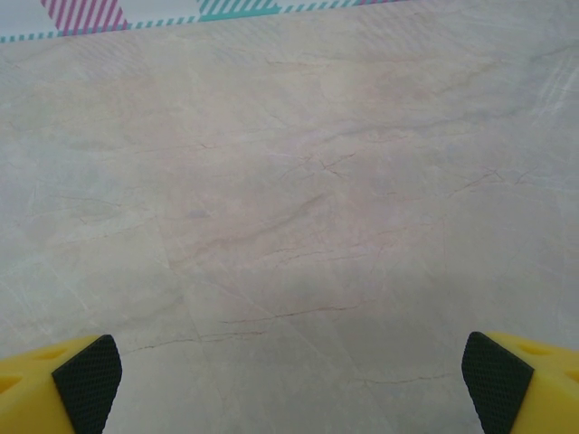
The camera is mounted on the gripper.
Compute the depth of point [62, 268] in camera coordinates.
A. 40.3 centimeters
B. 19.9 centimeters
B. 19.9 centimeters

Which is the more faraway one, point [461, 180] or point [486, 105]?
A. point [461, 180]
B. point [486, 105]
B. point [486, 105]

Say which is nearer to the lens: point [223, 81] or point [136, 310].
A. point [136, 310]
B. point [223, 81]
A. point [136, 310]

Let me know the depth of point [369, 30].
A. 15.0 centimeters
B. 7.2 centimeters
C. 31.3 centimeters
D. 3.4 centimeters
C. 31.3 centimeters

does point [405, 102] sit further than 10 centimeters away from the lens
A. No
B. Yes
B. Yes

